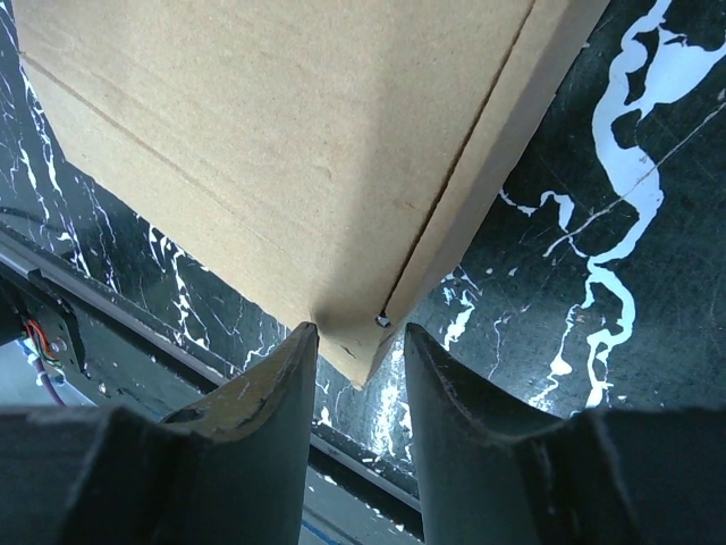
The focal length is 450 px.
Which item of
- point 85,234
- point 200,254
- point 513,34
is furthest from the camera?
point 85,234

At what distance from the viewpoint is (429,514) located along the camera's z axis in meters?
0.096

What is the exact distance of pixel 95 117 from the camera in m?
0.162

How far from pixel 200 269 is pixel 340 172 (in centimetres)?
17.2

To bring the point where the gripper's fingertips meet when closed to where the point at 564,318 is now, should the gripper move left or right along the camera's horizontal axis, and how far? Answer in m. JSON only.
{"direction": "right", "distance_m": 0.069}

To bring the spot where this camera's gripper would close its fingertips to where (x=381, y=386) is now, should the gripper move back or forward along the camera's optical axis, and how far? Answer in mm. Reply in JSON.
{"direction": "forward", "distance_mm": 65}

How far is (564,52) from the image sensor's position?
94 mm

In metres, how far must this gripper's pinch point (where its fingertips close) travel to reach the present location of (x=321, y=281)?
0.027

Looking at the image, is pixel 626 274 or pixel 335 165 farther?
pixel 626 274

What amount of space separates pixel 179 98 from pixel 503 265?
0.118 metres

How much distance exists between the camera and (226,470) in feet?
0.170

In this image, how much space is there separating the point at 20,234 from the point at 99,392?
156mm

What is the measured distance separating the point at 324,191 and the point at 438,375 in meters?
0.055

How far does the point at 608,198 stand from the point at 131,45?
0.151m

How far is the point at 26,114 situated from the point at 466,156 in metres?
0.325

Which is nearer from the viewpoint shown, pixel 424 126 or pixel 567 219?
pixel 424 126

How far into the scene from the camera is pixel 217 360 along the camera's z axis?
0.943 ft

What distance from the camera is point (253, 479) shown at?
64 millimetres

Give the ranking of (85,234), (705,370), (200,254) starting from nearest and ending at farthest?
(705,370), (200,254), (85,234)

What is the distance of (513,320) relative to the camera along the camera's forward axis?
0.533ft

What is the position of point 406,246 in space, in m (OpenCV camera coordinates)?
(0.010, -0.008, 0.110)

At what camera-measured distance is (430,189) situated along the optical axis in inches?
3.95

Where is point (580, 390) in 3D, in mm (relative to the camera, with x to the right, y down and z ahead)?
(77, 41, 160)

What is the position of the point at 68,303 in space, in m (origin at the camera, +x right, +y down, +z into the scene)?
(-0.257, 0.023, 0.379)

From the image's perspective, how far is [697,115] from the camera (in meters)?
0.112

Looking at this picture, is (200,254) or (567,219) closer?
(567,219)

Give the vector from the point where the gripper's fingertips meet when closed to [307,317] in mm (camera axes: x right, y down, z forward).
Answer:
(-18, -6, 1)
